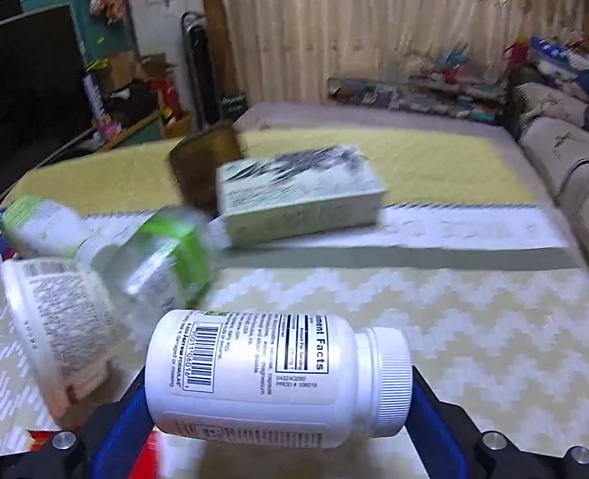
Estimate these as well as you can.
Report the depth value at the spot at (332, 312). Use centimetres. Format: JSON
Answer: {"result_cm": 19.8}
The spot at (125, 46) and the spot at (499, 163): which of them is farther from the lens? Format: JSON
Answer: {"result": "spot at (125, 46)"}
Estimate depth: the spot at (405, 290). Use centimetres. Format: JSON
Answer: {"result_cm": 20.8}
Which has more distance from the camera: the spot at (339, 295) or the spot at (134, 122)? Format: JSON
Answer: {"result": "spot at (134, 122)"}
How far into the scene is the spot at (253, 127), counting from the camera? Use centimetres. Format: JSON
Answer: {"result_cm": 205.6}
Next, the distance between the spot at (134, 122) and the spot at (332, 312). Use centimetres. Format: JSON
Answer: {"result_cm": 202.3}
